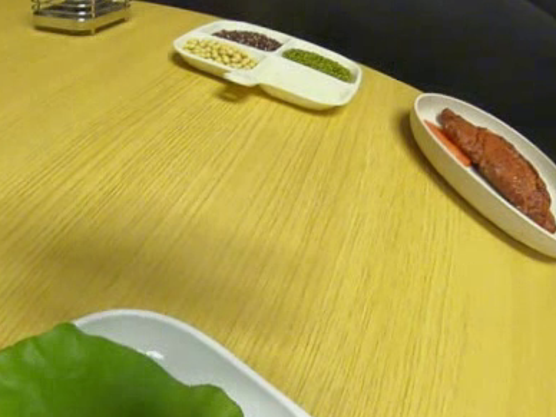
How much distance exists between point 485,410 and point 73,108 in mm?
338

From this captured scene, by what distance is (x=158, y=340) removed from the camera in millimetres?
174

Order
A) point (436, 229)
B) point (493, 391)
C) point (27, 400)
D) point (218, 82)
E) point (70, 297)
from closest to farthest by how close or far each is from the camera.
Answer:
point (27, 400) < point (70, 297) < point (493, 391) < point (436, 229) < point (218, 82)

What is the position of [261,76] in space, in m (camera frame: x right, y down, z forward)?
(-0.005, -0.125, 0.378)

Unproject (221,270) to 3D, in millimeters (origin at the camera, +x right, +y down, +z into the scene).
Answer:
(-28, 34, 227)

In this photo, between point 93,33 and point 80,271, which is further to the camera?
point 93,33

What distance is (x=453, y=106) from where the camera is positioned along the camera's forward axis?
0.456 metres

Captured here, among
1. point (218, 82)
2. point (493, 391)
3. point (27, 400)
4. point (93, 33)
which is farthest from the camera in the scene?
point (93, 33)

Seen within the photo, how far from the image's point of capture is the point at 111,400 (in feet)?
0.456

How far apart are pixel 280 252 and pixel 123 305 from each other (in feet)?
0.294

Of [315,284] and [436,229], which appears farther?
[436,229]

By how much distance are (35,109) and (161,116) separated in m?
0.091

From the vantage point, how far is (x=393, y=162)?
1.178 feet

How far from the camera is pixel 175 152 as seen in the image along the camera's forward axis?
293mm

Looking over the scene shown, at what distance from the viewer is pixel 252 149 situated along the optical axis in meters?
0.316

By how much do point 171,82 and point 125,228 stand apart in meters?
0.189

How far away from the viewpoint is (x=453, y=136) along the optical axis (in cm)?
40.1

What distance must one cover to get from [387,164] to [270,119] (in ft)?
0.307

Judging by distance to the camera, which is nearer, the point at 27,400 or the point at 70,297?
the point at 27,400

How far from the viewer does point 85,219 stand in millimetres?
231

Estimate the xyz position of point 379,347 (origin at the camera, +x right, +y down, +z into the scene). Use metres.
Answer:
(0.053, 0.073, 0.220)

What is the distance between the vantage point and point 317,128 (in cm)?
36.4

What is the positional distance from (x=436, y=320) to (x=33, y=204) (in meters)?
0.232
